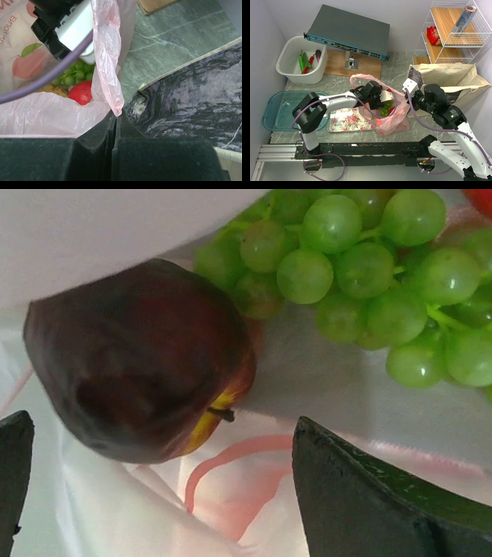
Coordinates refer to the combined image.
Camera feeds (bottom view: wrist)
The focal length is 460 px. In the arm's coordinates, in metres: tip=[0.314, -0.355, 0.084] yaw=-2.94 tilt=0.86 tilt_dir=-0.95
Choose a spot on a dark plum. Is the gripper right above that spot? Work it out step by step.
Dark plum: pixel (131, 360)
Where the gripper would land: (162, 422)
Error right in the image ~ -0.008 m
Error up in the image ~ 0.020 m
Image right, in the arm's axes = (cos(yaw), sin(yaw)) = (cos(-2.94), sin(-2.94)) = (-0.980, -0.200)
Image up, in the arm's axes = (-sin(yaw), cos(yaw)) = (0.200, -0.980)
Move = error right * image right + error up * image up = -0.008 * (-0.980, -0.200) + 0.020 * (0.200, -0.980) = (0.012, -0.018) m
Target = tip + move = (0.314, -0.355) + (0.012, -0.018) = (0.326, -0.373) m
Distance to move = sqrt(0.012**2 + (-0.018)**2) = 0.022 m
Lined up (within 0.02 m)? 0.022 >= 0.02, so no
